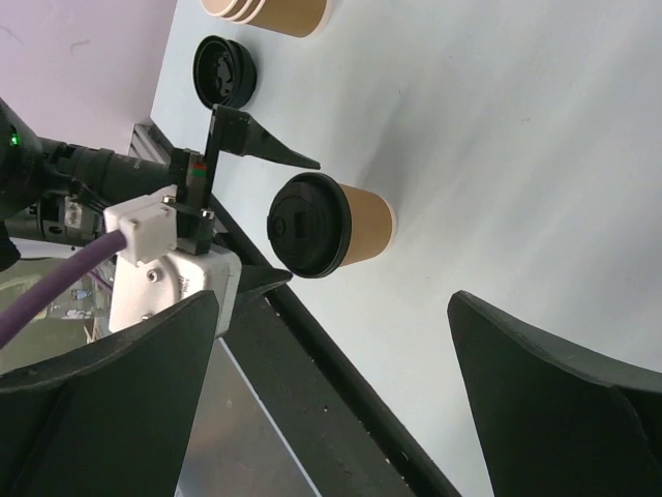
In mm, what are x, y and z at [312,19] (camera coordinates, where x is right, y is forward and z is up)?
(-24, 426, 246)

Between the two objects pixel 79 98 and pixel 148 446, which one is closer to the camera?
pixel 148 446

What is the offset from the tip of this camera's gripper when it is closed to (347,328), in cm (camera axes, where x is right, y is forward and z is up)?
(1.4, 29.1, -6.7)

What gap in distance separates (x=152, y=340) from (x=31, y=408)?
0.038m

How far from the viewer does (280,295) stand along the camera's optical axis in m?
0.525

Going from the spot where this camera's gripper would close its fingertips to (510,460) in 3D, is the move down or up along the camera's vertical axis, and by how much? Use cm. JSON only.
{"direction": "down", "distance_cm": 3.5}

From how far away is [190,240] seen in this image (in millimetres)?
162

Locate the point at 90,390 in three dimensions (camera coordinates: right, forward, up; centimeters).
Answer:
(-4.5, 7.4, -2.6)

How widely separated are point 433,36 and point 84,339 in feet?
3.473

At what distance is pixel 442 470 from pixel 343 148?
0.329m

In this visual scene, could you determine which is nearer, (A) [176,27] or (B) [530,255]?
(B) [530,255]

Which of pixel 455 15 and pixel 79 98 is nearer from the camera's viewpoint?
pixel 455 15

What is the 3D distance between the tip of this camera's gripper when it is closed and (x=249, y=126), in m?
0.126

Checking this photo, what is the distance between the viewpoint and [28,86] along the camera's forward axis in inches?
26.03

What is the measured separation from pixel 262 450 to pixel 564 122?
519 millimetres

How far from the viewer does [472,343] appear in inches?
5.03

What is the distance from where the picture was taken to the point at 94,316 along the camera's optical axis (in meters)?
0.926

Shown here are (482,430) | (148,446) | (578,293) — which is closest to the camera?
(148,446)

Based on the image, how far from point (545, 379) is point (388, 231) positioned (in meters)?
0.301

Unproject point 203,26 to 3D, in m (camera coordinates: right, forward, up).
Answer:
(-0.205, 0.621, 0.348)

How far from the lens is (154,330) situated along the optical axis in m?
0.102

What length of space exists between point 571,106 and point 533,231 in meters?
0.092

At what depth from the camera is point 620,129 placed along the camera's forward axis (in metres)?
0.266

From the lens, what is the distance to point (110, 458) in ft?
0.264

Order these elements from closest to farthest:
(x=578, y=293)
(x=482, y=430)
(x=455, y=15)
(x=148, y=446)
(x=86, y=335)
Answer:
1. (x=148, y=446)
2. (x=482, y=430)
3. (x=578, y=293)
4. (x=455, y=15)
5. (x=86, y=335)

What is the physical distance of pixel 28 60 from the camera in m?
0.641

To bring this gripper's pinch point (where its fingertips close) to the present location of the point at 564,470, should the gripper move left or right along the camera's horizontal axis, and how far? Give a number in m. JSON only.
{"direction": "right", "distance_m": 0.045}
